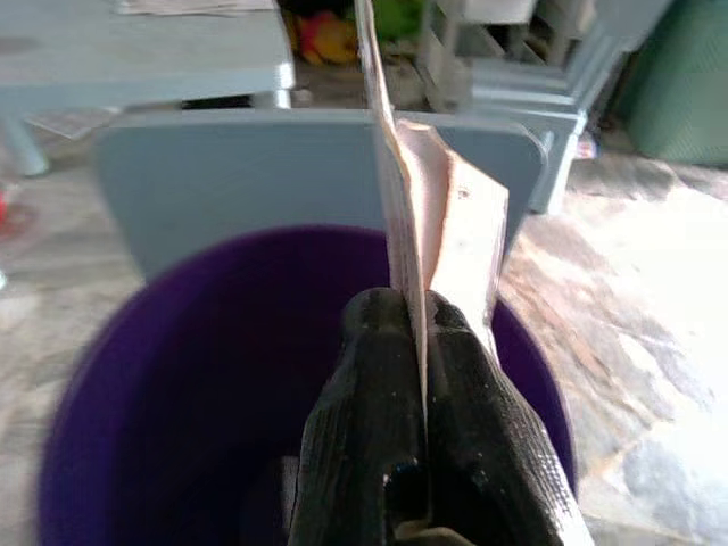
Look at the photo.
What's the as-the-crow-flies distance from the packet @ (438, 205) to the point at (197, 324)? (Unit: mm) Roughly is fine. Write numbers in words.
two hundred fifty-seven millimetres
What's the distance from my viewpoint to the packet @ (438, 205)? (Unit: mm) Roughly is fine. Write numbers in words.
one hundred thirty-six millimetres
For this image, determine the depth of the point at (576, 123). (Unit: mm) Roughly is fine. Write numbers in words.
one thousand one hundred thirty-five millimetres
